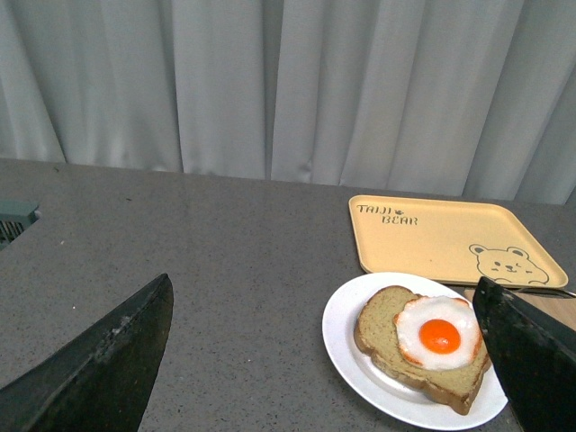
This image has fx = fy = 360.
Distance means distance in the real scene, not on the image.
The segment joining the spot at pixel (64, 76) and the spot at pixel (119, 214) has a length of 30.2 cm.
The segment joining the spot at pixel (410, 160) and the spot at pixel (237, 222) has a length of 36.4 cm.
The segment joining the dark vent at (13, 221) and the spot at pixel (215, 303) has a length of 41.0 cm.
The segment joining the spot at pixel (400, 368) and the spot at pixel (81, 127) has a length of 73.7 cm.
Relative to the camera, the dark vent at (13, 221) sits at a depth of 60.2 cm.
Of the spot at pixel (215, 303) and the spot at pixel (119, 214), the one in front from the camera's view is the spot at pixel (215, 303).
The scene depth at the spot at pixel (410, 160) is 71.0 cm.
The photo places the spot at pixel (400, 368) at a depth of 36.8 cm.
